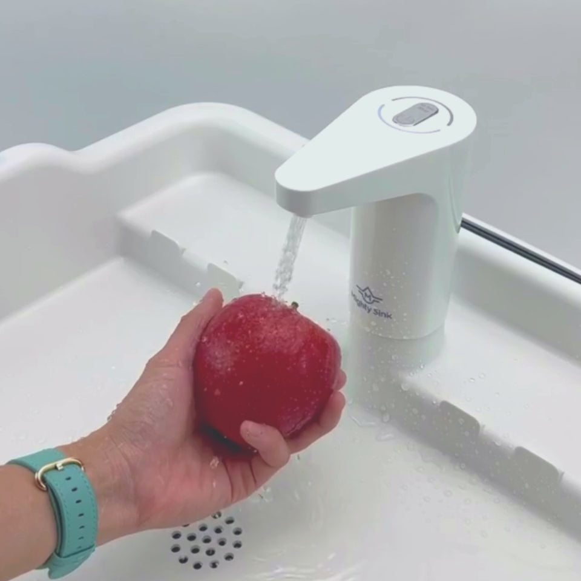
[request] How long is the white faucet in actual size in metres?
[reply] 0.150 meters
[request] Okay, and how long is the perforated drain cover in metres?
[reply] 0.043 meters
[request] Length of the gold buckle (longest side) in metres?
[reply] 0.026 meters
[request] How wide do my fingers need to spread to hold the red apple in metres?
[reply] 0.080 meters
